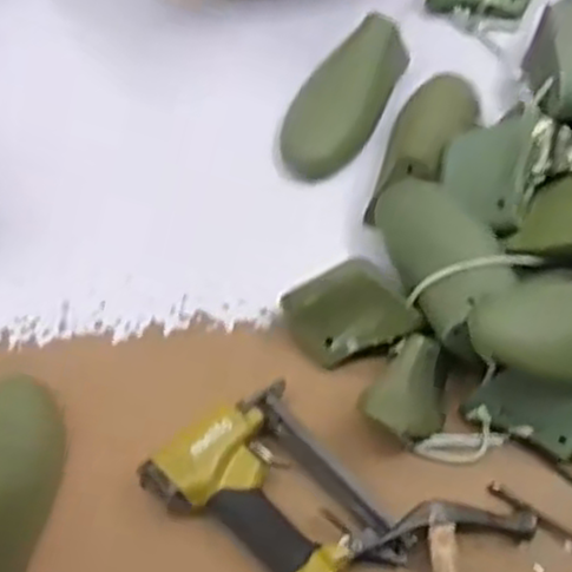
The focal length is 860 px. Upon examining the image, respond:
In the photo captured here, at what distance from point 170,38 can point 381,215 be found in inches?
12.07

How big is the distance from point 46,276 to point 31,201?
0.269 feet

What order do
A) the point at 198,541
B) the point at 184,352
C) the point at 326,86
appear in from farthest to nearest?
the point at 326,86 > the point at 184,352 > the point at 198,541

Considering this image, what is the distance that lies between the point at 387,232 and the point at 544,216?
13.6cm

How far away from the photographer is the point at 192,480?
2.145 ft

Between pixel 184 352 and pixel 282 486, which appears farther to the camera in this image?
pixel 184 352

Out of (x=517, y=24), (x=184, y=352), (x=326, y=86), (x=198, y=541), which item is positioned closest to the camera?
(x=198, y=541)

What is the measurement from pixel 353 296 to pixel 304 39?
328mm

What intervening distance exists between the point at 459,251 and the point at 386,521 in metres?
0.25

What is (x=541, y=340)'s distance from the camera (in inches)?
25.86

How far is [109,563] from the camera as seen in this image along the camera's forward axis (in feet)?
2.15

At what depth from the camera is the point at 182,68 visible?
2.952ft

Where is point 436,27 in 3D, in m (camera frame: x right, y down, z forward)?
(0.156, -0.263, 0.932)

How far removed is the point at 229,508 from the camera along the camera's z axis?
26.30 inches

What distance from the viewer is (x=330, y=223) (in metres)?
0.80

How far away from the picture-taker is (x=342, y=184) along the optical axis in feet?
2.70

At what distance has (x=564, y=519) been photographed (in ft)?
2.23

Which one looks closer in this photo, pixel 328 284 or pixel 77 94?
pixel 328 284

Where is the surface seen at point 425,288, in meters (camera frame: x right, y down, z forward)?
(0.115, 0.003, 0.717)

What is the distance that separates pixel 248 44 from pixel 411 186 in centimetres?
25.8

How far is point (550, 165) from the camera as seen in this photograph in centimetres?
75.4

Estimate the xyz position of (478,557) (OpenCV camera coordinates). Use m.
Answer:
(0.155, 0.217, 0.668)

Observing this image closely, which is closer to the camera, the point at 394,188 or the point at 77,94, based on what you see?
the point at 394,188
